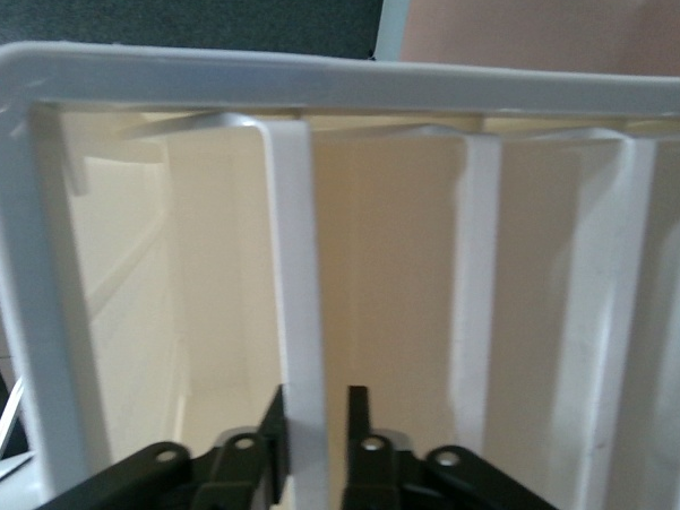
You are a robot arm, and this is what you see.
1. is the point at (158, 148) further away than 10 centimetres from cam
yep
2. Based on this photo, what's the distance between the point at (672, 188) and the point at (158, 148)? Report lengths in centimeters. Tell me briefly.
It's about 30.1 centimetres.
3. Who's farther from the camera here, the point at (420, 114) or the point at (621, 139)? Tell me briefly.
The point at (621, 139), by depth.
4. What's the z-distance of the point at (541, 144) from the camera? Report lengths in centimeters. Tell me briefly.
The depth is 15.3 centimetres.
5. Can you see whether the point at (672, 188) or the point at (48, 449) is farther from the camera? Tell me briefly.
The point at (672, 188), I'd say.
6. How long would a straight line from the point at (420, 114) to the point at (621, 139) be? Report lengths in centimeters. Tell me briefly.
Estimated: 8.5 centimetres.
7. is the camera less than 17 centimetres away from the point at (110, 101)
yep
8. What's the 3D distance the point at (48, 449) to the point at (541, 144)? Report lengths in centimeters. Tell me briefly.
Approximately 18.0 centimetres.
